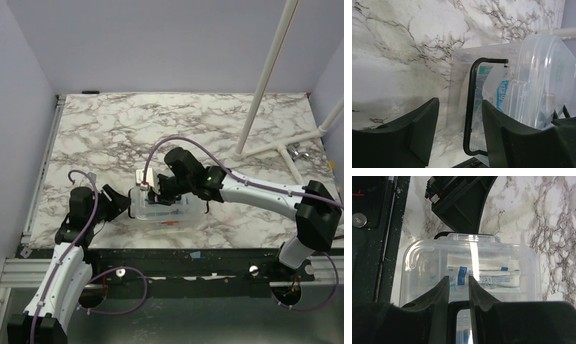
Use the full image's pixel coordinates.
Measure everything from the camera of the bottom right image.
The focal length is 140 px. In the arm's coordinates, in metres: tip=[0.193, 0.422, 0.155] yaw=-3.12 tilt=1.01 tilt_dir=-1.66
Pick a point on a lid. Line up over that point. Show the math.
Lid: at (510, 254)
Where the gripper would land: (457, 279)
Gap right in the picture ≈ 0.068 m
Gap up in the picture ≈ 0.031 m
Picture right, in the arm's axes = (cos(yaw), sin(yaw)) = (cos(-3.12), sin(-3.12)) = (-1.000, -0.022)
Picture up, in the arm's axes = (-sin(yaw), cos(yaw)) = (0.022, -1.000)
Move = gap right * picture right + gap up * picture up = 0.068 * (-1.000, -0.022) + 0.031 * (0.022, -1.000) = (-0.067, -0.032) m
New position = tip + move = (0.193, 0.422) + (-0.067, -0.032) = (0.126, 0.390) m
Length of the move = sqrt((-0.067)^2 + (-0.032)^2) = 0.074 m
Lined up before moving (within 0.02 m)? 0.074 >= 0.02, so no
